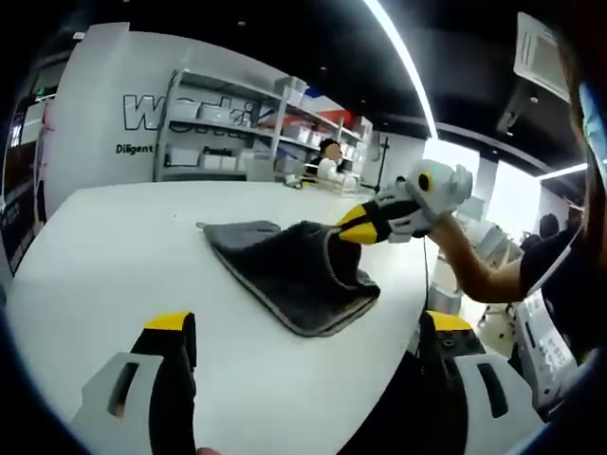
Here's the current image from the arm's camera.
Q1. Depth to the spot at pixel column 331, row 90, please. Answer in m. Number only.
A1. 3.669

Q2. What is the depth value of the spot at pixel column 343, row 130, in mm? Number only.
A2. 3726

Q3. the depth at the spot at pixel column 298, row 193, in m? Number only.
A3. 0.951

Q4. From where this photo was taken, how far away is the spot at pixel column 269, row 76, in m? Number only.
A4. 2.794

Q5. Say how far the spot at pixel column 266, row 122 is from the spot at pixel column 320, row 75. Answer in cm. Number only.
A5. 149.3

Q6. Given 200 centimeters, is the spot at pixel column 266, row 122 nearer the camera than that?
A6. nope

